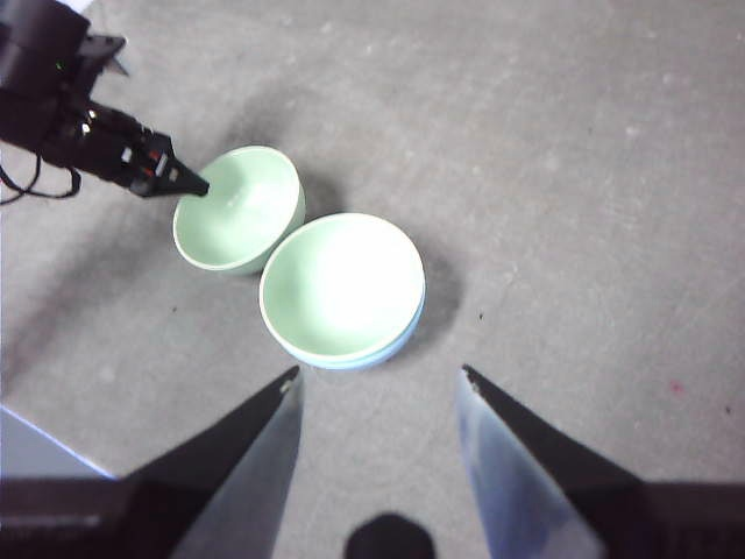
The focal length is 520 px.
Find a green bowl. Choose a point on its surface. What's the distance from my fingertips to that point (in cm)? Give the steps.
Where the fingertips would meet: pixel (381, 378), depth ≈ 13.4 cm
Green bowl: pixel (228, 230), depth ≈ 53.9 cm
Forward = object depth − fingertip depth = 53.9 − 13.4 = 40.5 cm
Right of the fingertips ≈ -15.7 cm
Down from the fingertips ≈ -7.5 cm
Total distance = √(forward² + right² + down²) = √(40.5² + (-15.7)² + (-7.5)²) = 44.1 cm
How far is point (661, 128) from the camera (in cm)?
53.0
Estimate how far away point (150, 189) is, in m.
0.471
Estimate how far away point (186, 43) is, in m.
0.742
